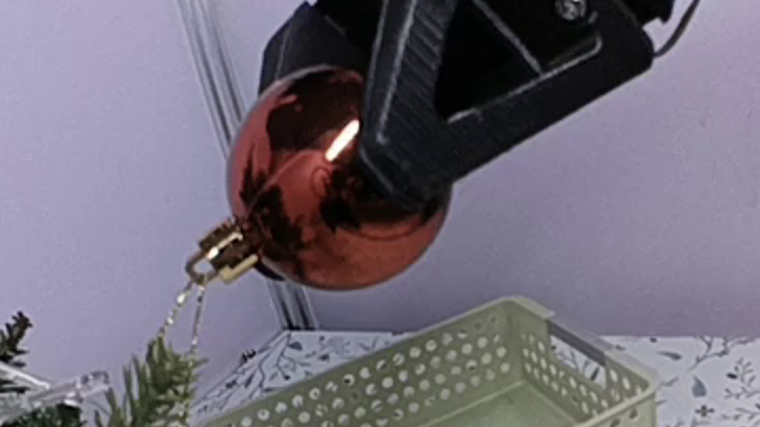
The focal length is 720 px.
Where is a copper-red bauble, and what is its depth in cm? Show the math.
Position in the image: (321, 229)
Endpoints: (260, 99), (385, 277)
Apparent span = sqrt((385 - 260)**2 + (277 - 99)**2) = 218 px
True span ~ 4.4 cm
Distance from the camera = focal length * true span / apparent span = 720 * 4.4 / 218 = 14.5 cm
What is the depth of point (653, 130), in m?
0.63
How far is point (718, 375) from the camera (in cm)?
57.0
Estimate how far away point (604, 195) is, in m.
0.69
